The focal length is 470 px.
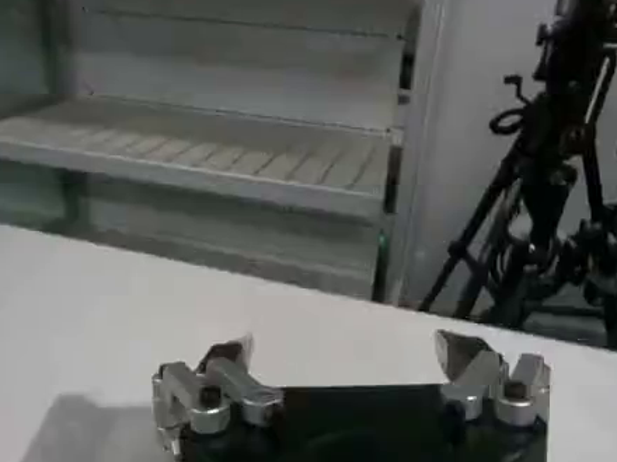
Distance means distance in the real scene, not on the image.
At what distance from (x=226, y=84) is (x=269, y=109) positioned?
123mm

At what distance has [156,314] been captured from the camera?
1.188 feet

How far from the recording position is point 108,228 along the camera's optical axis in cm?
139.1

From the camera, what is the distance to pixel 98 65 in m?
1.233

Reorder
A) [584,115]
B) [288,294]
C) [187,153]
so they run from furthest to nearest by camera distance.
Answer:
[187,153] > [584,115] > [288,294]

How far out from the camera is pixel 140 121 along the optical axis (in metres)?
1.116

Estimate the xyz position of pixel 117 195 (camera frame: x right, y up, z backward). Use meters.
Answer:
(-0.535, 0.099, -1.339)

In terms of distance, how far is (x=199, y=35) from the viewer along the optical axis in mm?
1125

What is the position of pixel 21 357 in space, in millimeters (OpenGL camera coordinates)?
(-192, -85, -318)

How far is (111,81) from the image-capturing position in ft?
4.077

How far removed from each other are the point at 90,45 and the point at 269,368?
1.189m

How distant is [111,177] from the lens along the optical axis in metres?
1.324

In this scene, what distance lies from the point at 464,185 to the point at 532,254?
41.0 centimetres

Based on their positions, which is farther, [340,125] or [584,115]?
[340,125]

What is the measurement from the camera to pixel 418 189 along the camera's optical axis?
115.3 centimetres

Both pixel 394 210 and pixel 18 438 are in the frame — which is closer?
pixel 18 438

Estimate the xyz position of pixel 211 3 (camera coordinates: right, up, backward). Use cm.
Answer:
(-22.0, 51.7, -108.7)

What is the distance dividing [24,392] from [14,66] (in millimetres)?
1097

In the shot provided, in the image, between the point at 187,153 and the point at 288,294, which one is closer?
the point at 288,294

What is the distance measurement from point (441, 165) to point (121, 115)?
2.543ft

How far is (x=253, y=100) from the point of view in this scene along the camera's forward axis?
3.756 ft

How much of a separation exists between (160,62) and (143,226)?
44.8 cm

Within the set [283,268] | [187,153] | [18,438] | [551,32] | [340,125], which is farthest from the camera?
[283,268]
